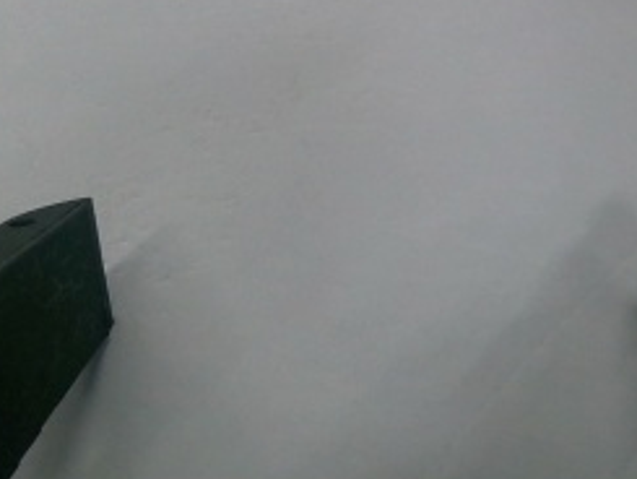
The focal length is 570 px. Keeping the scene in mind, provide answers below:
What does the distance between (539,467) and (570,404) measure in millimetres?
12

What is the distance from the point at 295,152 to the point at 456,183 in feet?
0.10

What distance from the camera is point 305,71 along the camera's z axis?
12.0 cm

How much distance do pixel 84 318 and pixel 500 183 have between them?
7.7 cm

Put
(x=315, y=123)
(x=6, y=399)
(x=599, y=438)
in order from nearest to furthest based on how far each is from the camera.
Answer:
(x=6, y=399)
(x=599, y=438)
(x=315, y=123)

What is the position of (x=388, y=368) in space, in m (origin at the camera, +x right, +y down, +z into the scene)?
(0.012, 0.022, 0.095)

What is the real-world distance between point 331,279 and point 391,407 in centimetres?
2.4

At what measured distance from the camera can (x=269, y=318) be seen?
0.323 feet

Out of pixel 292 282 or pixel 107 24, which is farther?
pixel 107 24

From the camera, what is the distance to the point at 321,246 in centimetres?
10.4

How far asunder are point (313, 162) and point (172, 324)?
0.04 meters

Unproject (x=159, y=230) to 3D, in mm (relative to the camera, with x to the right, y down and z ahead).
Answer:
(-29, -2, 106)

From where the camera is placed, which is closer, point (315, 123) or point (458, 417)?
point (458, 417)

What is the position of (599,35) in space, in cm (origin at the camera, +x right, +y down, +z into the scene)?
(6.3, -4.6, 12.4)

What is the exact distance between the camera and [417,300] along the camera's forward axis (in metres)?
0.10

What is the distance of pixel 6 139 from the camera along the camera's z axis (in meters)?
0.11

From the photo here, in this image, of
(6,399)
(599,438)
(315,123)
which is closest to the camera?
(6,399)

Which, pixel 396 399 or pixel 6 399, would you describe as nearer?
pixel 6 399

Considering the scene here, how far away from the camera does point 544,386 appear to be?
93 millimetres

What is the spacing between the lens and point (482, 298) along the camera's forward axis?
99mm

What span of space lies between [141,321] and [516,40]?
9.8 cm

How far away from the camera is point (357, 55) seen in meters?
0.12

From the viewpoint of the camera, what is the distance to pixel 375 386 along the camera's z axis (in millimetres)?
94
